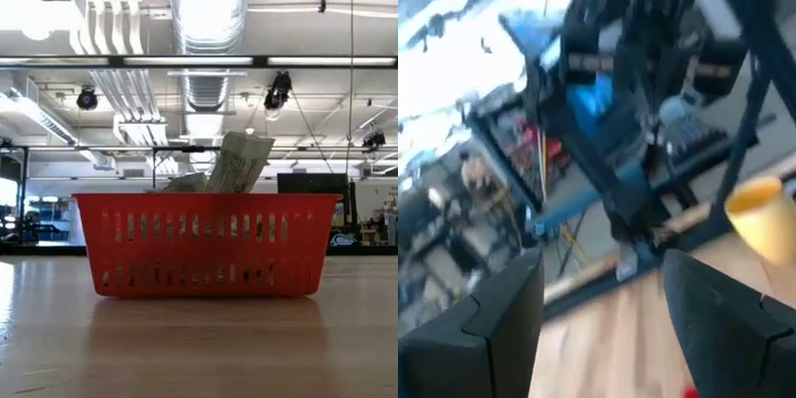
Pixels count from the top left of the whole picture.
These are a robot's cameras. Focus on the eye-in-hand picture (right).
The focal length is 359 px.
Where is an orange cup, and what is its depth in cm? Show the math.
Location: (766, 216)
Edge pixels: (756, 250), (778, 181)
Size in the image = √((778 − 756)² + (250 − 181)²) = 72 px
Real size ≈ 10.7 cm
Depth = focal length × real size ÷ size in the image = 359 × 10.7 ÷ 72 = 53.4 cm
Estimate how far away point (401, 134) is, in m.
3.883
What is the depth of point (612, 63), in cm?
37.9
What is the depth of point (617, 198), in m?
0.686
